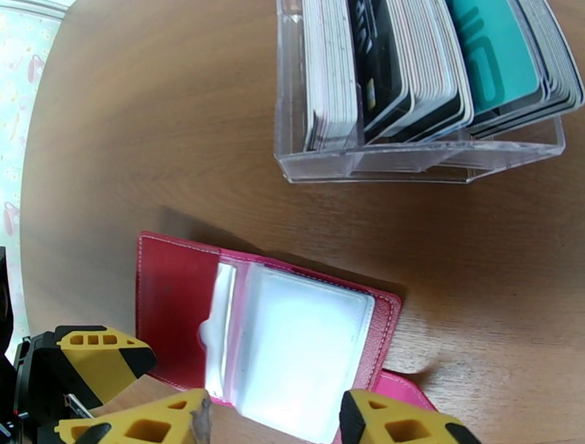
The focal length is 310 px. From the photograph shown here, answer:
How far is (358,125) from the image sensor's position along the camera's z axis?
92 mm

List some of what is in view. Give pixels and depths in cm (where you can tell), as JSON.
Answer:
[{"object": "teal card", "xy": [490, 51], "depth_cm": 5.9}, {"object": "clear slotted stand", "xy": [424, 157]}]

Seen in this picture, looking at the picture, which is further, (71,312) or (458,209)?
(71,312)

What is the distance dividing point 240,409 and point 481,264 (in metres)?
0.164

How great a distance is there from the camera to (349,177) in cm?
14.4

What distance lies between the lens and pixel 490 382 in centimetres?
11.9

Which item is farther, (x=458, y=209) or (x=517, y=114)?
(x=458, y=209)

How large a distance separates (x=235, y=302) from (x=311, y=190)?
0.240 ft

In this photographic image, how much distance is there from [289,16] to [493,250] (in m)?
0.174

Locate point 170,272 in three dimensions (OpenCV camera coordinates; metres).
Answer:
(-0.070, 0.018, 0.173)

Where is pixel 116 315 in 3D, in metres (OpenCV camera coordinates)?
(-0.153, 0.066, 0.238)

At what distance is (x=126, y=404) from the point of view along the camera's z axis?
0.251m

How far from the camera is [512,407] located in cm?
11.2

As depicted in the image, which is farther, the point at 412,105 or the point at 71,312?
the point at 71,312

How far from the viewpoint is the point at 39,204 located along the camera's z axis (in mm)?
318

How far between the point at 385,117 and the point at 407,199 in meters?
0.058

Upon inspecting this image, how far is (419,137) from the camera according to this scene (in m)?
0.093

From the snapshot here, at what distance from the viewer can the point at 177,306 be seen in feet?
0.575
